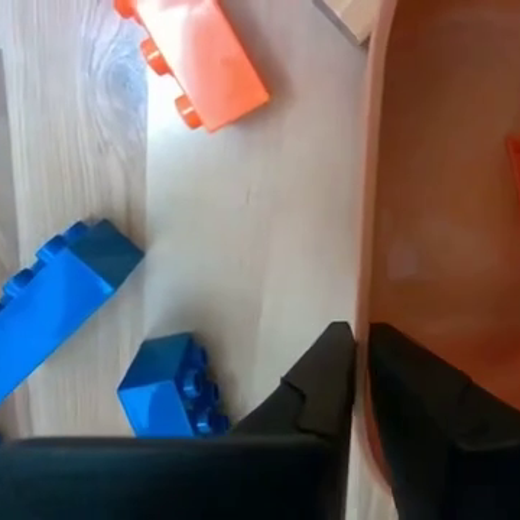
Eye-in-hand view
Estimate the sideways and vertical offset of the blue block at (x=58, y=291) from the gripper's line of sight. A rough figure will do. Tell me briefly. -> Move the gripper 0.09 meters left and 0.00 meters up.
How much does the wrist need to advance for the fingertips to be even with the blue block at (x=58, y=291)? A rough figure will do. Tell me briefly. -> Estimated 0.03 meters.
